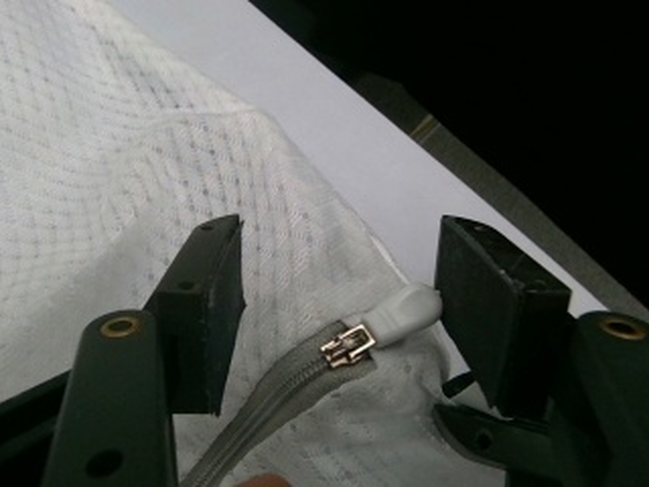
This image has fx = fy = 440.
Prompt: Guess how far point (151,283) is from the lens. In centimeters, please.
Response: Around 11.8 centimeters.

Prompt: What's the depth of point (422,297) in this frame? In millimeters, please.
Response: Approximately 97 millimeters.

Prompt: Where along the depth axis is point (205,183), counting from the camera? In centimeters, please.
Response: The depth is 14.0 centimeters.

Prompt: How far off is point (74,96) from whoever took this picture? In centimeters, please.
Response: Roughly 15.7 centimeters.

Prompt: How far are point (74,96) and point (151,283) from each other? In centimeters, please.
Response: 8.9 centimeters or so.

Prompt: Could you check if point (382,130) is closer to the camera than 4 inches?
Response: No.

